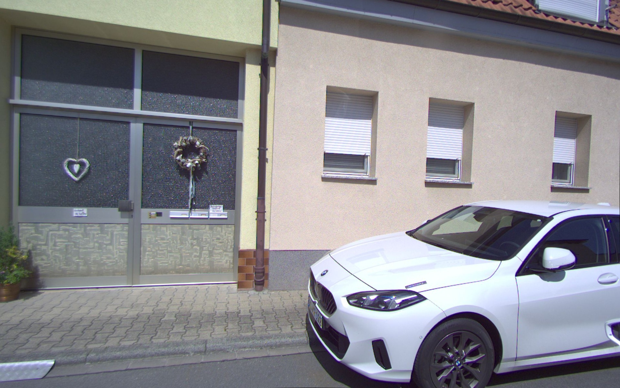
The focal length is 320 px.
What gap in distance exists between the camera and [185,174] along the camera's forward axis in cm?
458

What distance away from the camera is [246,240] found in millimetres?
4554

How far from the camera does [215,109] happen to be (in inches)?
182

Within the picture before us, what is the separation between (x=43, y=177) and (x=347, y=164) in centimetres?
455

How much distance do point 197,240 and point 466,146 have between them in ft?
15.0

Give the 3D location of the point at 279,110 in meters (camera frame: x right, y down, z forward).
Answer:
(-0.46, -1.16, 4.48)

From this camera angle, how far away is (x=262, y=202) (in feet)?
15.0

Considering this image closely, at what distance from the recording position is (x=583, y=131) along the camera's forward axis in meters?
5.90

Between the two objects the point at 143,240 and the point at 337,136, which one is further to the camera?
the point at 337,136

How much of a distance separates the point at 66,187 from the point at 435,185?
5.81 m

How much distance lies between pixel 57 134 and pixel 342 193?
4619 millimetres

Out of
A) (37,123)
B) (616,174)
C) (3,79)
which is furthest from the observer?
(616,174)

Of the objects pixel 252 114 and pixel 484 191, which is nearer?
pixel 252 114

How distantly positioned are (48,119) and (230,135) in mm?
2740

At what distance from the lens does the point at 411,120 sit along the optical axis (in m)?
4.99

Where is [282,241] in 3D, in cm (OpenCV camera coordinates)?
(-44, 62, 459)

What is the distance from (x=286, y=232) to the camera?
181 inches

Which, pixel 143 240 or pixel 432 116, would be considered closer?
pixel 143 240

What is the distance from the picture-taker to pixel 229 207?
4732mm

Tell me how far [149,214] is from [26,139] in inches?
77.0

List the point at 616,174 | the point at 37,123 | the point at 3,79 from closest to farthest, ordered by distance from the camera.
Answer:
the point at 3,79 → the point at 37,123 → the point at 616,174

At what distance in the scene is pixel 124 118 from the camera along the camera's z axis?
435 cm

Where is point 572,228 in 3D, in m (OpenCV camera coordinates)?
(2.53, 0.30, 3.09)
